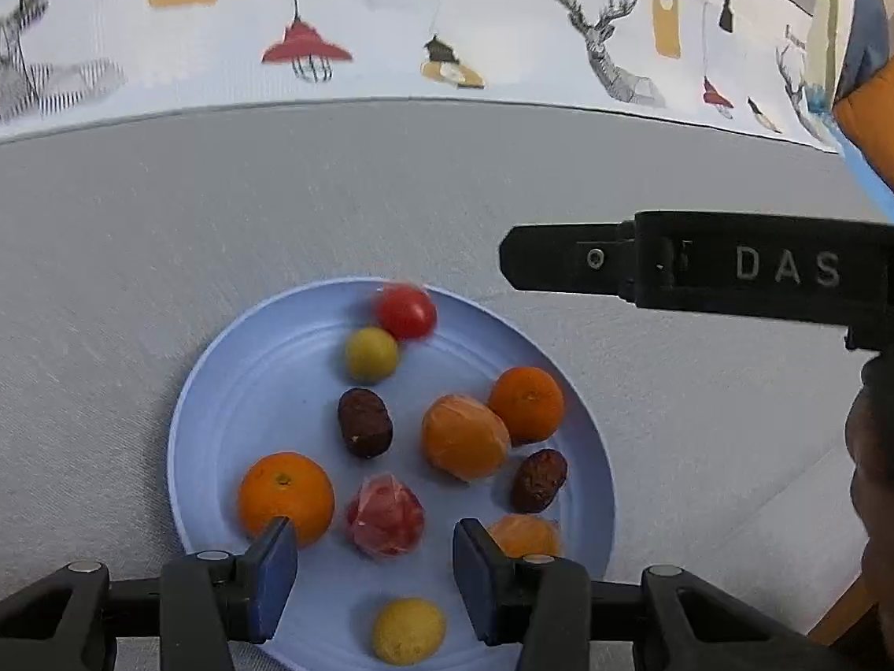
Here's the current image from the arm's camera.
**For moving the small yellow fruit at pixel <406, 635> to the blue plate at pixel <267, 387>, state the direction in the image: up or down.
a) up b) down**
a)

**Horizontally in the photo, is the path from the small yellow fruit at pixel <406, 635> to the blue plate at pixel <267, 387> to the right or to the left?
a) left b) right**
a)

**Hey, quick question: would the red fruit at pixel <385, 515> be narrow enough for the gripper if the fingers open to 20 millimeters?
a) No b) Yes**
a)

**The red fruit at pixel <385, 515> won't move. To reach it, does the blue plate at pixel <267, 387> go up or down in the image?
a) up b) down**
b)

